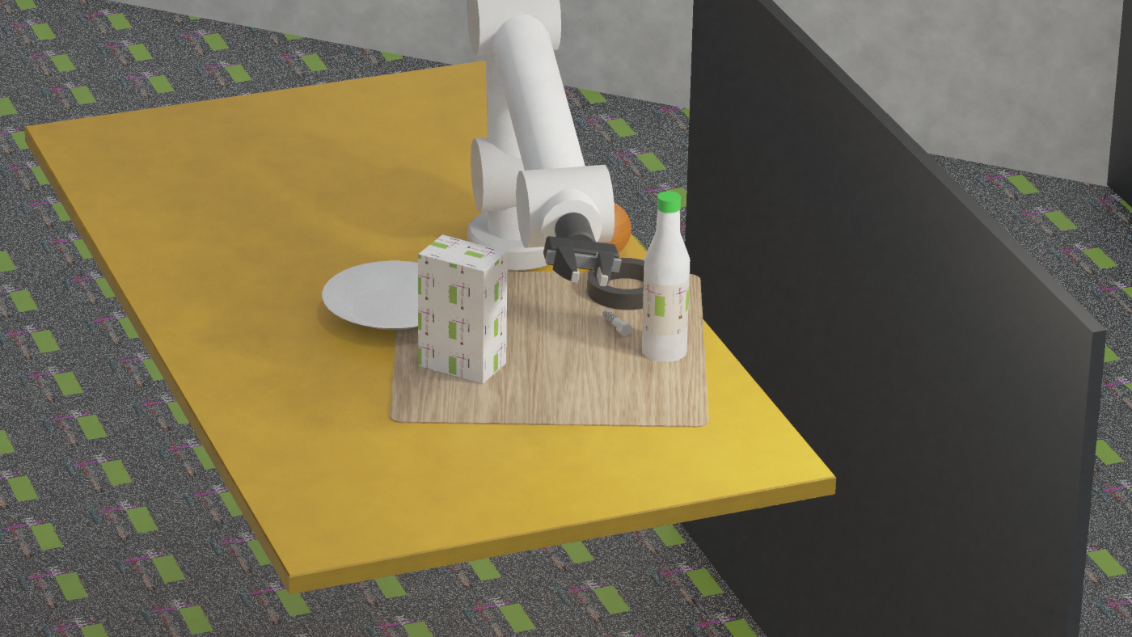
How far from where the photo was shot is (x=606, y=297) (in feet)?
18.112

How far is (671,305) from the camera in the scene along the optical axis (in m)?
5.357

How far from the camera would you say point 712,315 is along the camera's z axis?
6457 mm

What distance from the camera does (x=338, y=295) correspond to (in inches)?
217.12

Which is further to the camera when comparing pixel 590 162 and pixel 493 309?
pixel 590 162

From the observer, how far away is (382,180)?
230.65 inches

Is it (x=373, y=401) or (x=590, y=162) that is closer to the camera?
(x=373, y=401)

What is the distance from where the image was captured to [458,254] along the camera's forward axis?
5.296 meters

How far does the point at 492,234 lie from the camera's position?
18.488ft

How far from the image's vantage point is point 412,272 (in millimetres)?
5572

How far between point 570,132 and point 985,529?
809 millimetres

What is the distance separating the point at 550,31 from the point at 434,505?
0.773m

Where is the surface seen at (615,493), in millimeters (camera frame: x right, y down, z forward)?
(62, 220, 5101)

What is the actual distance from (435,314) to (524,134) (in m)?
0.272

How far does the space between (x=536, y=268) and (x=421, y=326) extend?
1.066 ft

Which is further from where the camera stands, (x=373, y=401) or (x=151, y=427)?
(x=151, y=427)

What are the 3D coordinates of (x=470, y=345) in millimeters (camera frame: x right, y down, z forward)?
(-124, 35, 5317)
